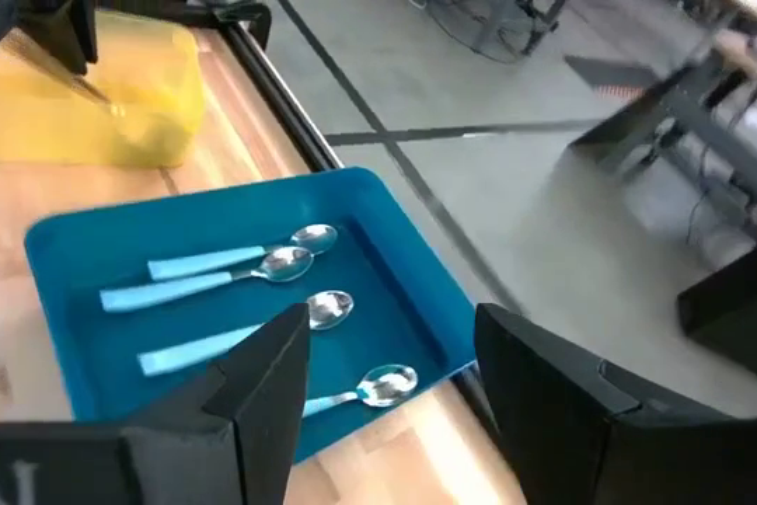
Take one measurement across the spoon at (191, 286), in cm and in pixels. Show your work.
Actual size ≈ 15.4 cm
Edges: (102, 308), (312, 258)
Apparent size = √((312 − 102)² + (308 − 258)²) = 216 px
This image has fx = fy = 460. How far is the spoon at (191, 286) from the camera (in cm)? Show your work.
Distance = focal length × actual size / apparent size = 460 × 15.4 / 216 = 32.8 cm
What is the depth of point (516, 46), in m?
3.327
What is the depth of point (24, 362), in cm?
26.9
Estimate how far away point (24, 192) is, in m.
0.335
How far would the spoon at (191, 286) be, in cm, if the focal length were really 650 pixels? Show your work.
Distance = focal length × actual size / apparent size = 650 × 15.4 / 216 = 46.3 cm
